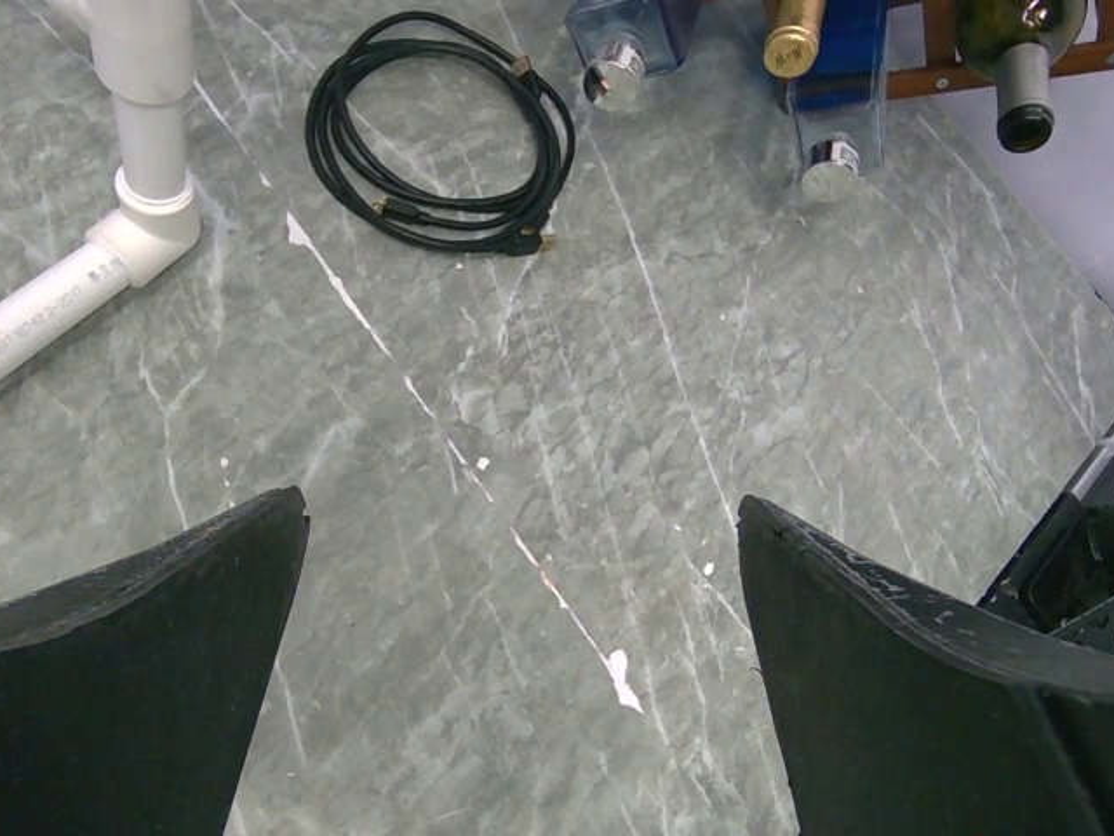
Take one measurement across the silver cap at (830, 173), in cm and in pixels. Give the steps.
True span ≈ 3.8 cm
Endpoints: (830, 140), (830, 201)
Span in pixels = 201 - 140 = 61 px
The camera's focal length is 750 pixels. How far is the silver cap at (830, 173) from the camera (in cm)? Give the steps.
Distance from the camera = focal length * true span / span in pixels = 750 * 3.8 / 61 = 46.7 cm
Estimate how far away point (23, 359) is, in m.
0.328
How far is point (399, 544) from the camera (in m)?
0.372
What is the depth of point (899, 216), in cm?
61.3
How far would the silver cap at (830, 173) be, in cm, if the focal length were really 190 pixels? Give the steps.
Distance from the camera = focal length * true span / span in pixels = 190 * 3.8 / 61 = 11.8 cm
